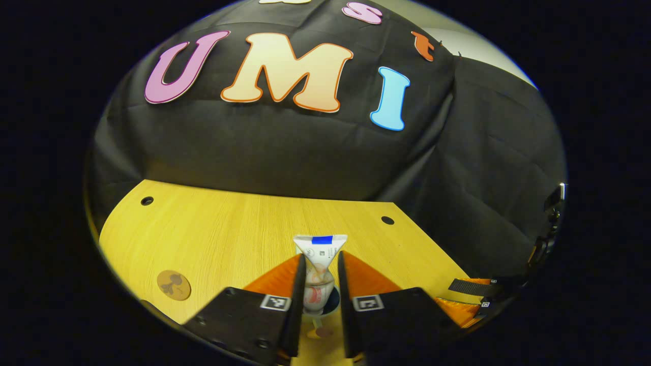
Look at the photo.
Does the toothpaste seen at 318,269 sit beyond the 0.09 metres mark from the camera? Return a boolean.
True

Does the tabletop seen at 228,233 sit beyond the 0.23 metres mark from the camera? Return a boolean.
True

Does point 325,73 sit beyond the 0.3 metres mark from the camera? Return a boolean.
True

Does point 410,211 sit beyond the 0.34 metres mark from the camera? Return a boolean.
True

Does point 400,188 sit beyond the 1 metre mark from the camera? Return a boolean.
False

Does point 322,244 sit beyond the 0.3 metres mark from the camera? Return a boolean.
False

